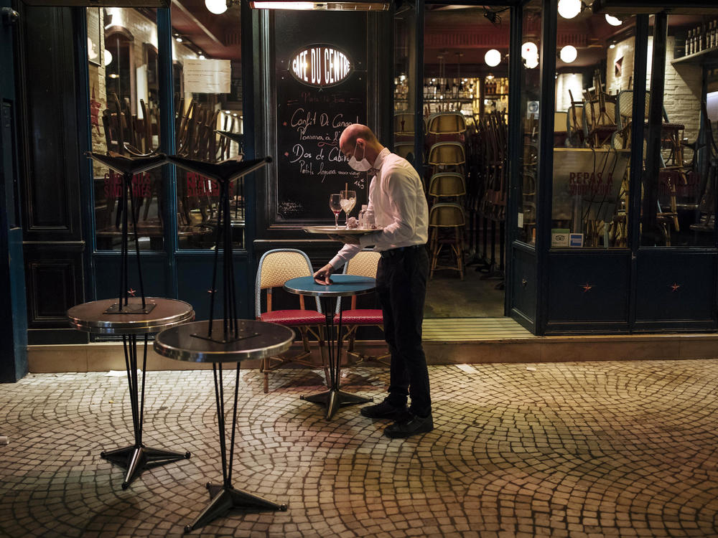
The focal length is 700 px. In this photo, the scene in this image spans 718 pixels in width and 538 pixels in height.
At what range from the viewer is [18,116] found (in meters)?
5.66

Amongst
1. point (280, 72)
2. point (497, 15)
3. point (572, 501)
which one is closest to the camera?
point (572, 501)

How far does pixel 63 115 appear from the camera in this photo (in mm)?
5738

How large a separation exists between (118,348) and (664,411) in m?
4.26

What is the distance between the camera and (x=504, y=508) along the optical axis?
3.53 metres

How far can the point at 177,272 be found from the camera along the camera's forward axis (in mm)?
6117

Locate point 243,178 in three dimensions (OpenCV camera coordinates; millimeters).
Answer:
(-997, -780, 6102)

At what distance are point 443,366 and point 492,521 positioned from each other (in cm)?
273

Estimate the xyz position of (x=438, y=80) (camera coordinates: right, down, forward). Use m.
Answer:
(1.46, -3.48, 13.01)

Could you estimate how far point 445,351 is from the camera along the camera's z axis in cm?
614

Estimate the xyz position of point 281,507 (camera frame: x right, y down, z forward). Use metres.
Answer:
(-0.38, 1.19, 3.51)

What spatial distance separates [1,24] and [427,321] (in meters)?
4.45

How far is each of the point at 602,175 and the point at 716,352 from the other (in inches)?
75.1

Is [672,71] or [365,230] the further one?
[672,71]

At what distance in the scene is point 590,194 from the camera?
21.2ft

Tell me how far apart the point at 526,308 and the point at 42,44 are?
479 centimetres

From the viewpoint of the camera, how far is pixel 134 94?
5977 mm

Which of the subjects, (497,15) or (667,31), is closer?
(667,31)

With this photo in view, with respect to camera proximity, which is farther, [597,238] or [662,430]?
[597,238]

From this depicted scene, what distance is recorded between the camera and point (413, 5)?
5.73 meters

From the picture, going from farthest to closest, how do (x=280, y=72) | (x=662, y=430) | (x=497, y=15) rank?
(x=497, y=15) → (x=280, y=72) → (x=662, y=430)

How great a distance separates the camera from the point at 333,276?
205 inches

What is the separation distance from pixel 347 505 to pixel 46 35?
14.5 feet
